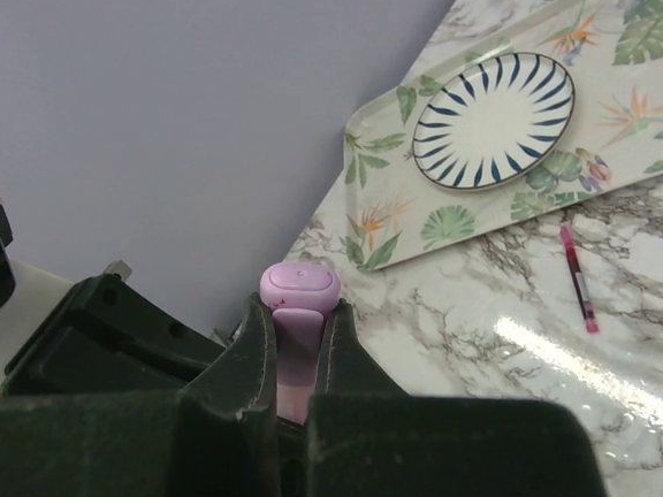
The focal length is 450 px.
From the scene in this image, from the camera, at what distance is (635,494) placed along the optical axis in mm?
353

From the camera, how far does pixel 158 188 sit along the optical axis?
60.4 centimetres

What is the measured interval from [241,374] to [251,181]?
0.620 meters

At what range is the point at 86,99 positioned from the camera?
516 mm

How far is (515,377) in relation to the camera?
444 mm

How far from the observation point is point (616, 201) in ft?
1.498

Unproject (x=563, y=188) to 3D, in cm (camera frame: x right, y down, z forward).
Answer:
(25.1, -6.5, 49.0)

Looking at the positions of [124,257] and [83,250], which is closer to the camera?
[83,250]

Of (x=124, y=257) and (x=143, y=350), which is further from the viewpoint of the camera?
(x=124, y=257)

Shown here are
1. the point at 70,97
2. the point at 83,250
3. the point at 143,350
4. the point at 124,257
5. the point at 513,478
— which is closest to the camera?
the point at 513,478

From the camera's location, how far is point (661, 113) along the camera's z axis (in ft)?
1.517

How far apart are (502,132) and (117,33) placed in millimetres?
468

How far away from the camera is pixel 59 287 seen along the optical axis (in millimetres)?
197

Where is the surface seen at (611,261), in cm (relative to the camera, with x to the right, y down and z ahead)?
(27.1, 1.3, 43.6)

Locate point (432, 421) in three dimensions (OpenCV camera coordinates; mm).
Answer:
(7, 12, 32)

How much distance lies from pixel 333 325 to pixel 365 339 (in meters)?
0.465

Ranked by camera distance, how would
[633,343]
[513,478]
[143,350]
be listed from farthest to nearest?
[633,343]
[143,350]
[513,478]

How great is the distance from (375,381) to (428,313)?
1.526ft

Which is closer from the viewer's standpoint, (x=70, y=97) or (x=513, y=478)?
(x=513, y=478)

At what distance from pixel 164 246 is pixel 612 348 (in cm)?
55.3

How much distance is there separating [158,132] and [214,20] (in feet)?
0.520

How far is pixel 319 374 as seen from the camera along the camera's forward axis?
0.291 feet

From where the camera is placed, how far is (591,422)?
1.281 feet
